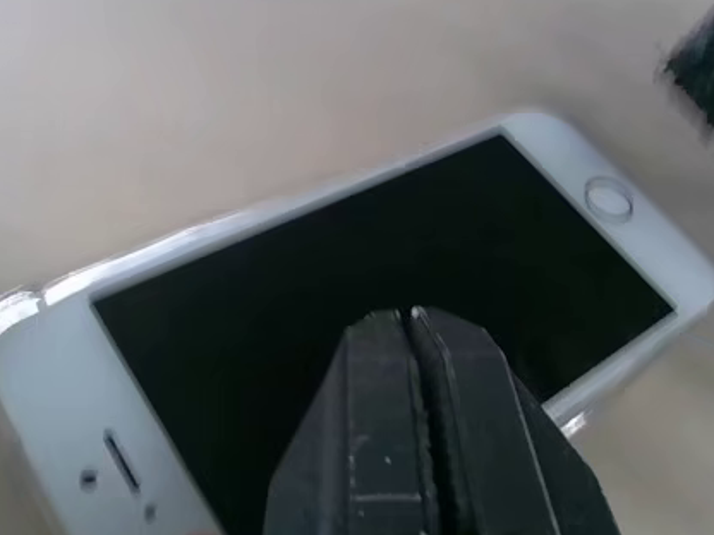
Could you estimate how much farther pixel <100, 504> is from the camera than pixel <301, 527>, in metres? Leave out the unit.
0.024
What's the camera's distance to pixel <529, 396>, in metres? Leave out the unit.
0.069
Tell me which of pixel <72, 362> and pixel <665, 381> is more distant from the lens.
pixel <665, 381>
